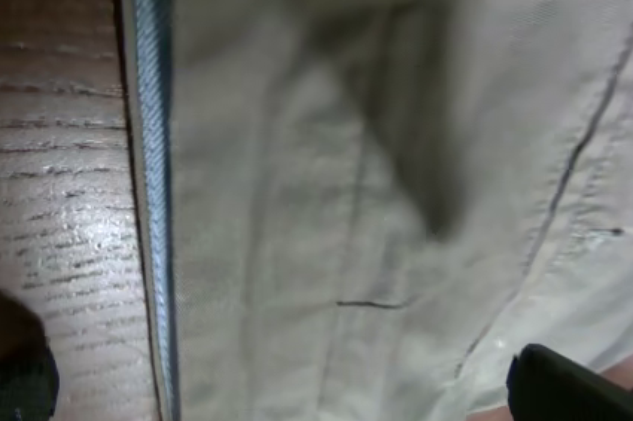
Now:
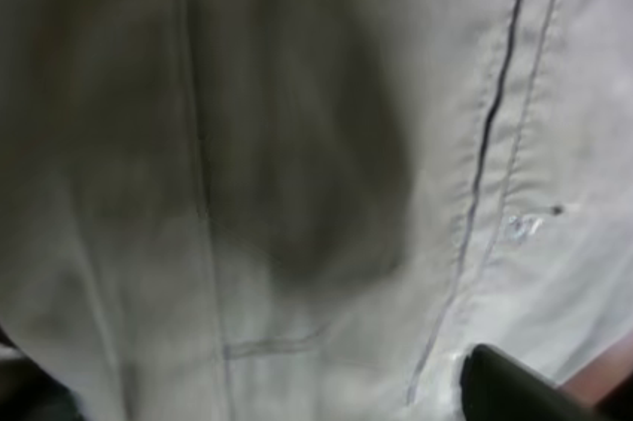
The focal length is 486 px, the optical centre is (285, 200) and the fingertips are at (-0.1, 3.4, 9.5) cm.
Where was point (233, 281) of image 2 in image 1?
[357, 255]
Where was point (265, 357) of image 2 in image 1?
[366, 308]
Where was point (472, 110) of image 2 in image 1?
[564, 144]
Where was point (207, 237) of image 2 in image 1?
[348, 223]
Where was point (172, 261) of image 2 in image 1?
[318, 236]
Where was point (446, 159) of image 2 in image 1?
[533, 181]
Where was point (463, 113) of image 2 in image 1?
[556, 145]
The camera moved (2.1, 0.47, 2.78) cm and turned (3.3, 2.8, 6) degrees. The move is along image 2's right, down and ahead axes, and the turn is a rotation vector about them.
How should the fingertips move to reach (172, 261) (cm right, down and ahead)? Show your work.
Same point in image 1: (318, 236)
Lens distortion: small
With the camera's turn undone = (318, 236) rotated by (-3.3, -2.8, -6) degrees = (299, 262)
Parallax in x = 299 − 172 = 127 px
Pixels from centre = 299 − 285 = 14 px
Depth = (focal length × move right − pixels from centre × move ahead) ÷ parallax = (486 × 2.1 − 14 × 2.78) ÷ 127 = (1020.6 − 38.92) ÷ 127 = 981.68 ÷ 127 = 7.7 cm
Right of the camera = (x − centre x) × depth ÷ focal length = (172 − 285) × 7.7 ÷ 486 = -1.8 cm
Down from the camera = (y − centre y) × depth ÷ focal length = (261 − 200) × 7.7 ÷ 486 = 1.0 cm
From the fingertips = (right, down, depth) − fingertips = (-1.8, 1.0, 7.7) − (-0.1, 3.4, 9.5) = (-1.7, -2.4, -1.8) cm
If I closed now, would that point be between the fingertips? no
